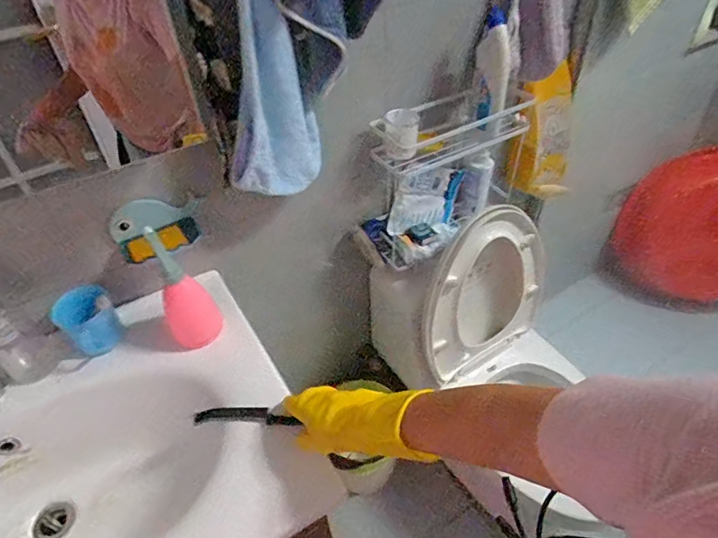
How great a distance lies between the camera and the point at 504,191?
1.17m

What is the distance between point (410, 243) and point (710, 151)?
1231mm

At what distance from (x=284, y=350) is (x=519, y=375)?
0.64 metres

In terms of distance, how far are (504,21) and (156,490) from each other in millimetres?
1026

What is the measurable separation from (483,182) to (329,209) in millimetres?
387

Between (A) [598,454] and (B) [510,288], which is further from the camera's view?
(B) [510,288]

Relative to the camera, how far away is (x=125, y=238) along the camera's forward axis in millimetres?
767

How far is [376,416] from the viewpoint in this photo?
52.9 cm

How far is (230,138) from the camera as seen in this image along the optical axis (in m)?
0.70

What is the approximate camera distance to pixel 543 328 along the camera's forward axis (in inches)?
76.35

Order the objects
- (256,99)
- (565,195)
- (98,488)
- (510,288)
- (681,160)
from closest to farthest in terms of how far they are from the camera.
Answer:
1. (256,99)
2. (98,488)
3. (510,288)
4. (565,195)
5. (681,160)

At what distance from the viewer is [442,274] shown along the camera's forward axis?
107.8 centimetres

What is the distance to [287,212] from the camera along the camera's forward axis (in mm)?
1049

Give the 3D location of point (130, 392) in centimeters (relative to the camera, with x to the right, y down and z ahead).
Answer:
(-38.7, 20.9, 79.3)

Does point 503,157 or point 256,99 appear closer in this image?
point 256,99

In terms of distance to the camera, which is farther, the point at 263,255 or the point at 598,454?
the point at 263,255

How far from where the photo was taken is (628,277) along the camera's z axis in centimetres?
185.7

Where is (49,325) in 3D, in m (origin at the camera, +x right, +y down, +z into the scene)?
(-0.504, 0.092, 0.761)

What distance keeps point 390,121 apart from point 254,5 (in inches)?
12.91

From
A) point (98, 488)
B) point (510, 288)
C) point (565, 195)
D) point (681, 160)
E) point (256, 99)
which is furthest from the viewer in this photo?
point (681, 160)

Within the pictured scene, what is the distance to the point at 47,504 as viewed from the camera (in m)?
0.76

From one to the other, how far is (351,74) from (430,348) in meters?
0.61

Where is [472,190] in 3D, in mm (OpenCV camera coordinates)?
(274, -190, 1131)
